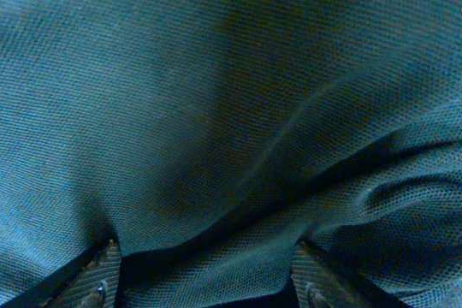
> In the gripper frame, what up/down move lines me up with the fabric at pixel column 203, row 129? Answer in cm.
4.3 up
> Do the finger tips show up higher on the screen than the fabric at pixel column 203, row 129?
nope
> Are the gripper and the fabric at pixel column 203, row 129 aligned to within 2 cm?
nope
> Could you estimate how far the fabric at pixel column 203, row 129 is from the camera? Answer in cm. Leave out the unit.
8.3
